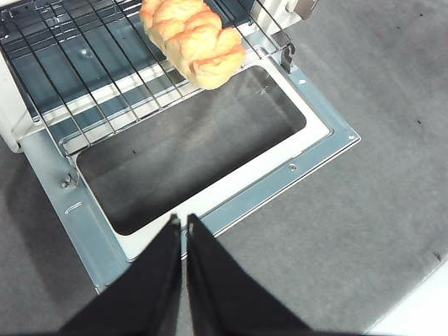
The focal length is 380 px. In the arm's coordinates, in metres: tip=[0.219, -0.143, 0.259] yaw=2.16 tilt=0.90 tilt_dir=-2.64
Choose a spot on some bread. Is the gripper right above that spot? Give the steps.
Bread: pixel (191, 31)
Where the gripper would land: (156, 303)
Offset right in the image ≈ 0.016 m
Offset up in the image ≈ 0.191 m
Image right, in the arm's axes = (cos(yaw), sin(yaw)) = (cos(2.16), sin(2.16)) = (-0.556, 0.831)
Image up, in the arm's axes = (-sin(yaw), cos(yaw)) = (-0.831, -0.556)
Move = offset right × image right + offset up × image up = 0.016 × (-0.556, 0.831) + 0.191 × (-0.831, -0.556) = (-0.168, -0.093) m
New position = tip + move = (0.219, -0.143) + (-0.168, -0.093) = (0.051, -0.236) m
Length of the move = √((-0.168)² + (-0.093)²) = 0.192 m
Lined up (within 0.02 m)? 0.192 ≥ 0.02, so no
